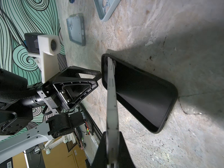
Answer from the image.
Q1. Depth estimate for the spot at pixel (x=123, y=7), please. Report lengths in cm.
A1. Roughly 13.6cm from the viewpoint.

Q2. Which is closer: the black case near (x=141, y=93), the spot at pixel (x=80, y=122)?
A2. the black case near (x=141, y=93)

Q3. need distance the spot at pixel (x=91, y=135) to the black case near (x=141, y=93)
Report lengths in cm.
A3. My estimate is 42.5cm.

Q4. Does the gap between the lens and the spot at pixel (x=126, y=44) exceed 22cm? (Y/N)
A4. N

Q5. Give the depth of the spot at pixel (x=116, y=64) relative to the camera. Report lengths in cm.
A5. It's roughly 16.9cm from the lens.

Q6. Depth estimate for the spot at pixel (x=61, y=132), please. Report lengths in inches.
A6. Roughly 15.1in.

